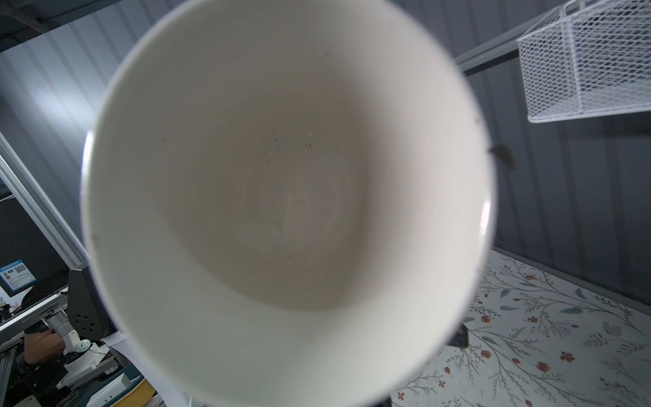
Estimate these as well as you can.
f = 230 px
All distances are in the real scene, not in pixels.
The distance of the point at (560,133) from the point at (138,28) is about 93.5 centimeters.
The point at (560,133) appears at a camera distance of 40.3 centimeters.
Seen from the camera, the point at (506,113) lies at a depth of 47.1 centimeters.
Weighing the point at (523,350) against the point at (62,262) for camera distance, the nearer is the point at (523,350).
